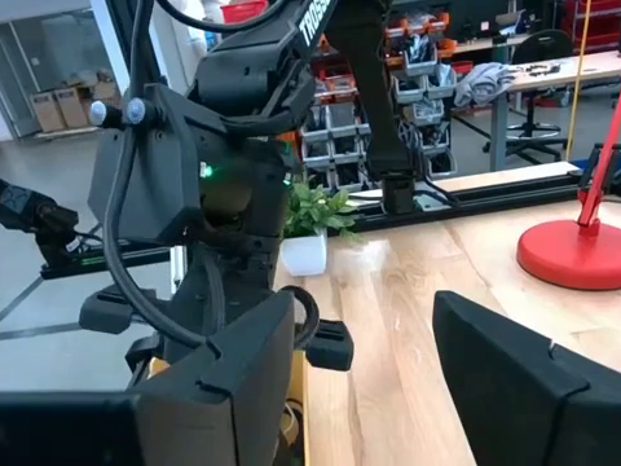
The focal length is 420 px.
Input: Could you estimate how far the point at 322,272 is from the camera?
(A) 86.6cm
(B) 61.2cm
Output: (B) 61.2cm
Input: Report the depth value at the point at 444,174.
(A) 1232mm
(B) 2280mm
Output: (B) 2280mm
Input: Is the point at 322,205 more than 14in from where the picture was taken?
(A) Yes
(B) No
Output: (A) Yes
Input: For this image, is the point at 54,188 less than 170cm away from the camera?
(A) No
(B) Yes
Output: (A) No
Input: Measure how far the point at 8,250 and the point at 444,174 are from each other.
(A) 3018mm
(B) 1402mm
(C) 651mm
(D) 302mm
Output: (A) 3018mm
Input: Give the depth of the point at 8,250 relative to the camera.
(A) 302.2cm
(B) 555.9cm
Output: (A) 302.2cm
